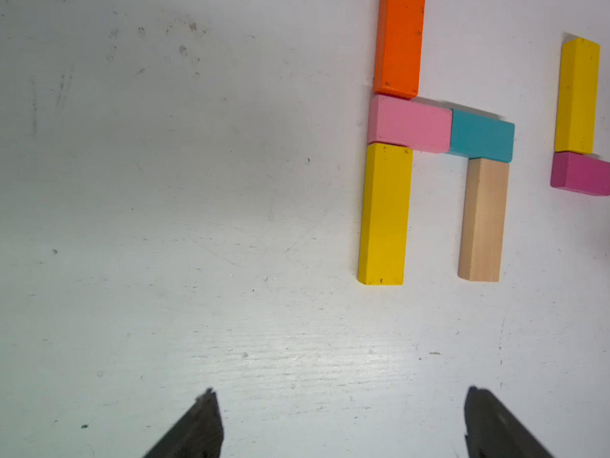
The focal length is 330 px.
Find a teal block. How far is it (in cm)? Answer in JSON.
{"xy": [480, 135], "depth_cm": 24.7}
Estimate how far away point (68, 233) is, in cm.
17.6
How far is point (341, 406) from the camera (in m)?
0.235
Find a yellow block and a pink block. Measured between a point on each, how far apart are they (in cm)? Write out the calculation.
Yellow block: at (389, 168), depth ≈ 22.3 cm
Pink block: at (405, 123), depth ≈ 22.5 cm
Difference across the image ≈ 3.1 cm
Depth difference = 22.5 - 22.3 = 0.2 cm
Total distance = √(difference across the image² + depth difference²) = √(3.1² + 0.2²) = 3.1 cm
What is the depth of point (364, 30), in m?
0.227
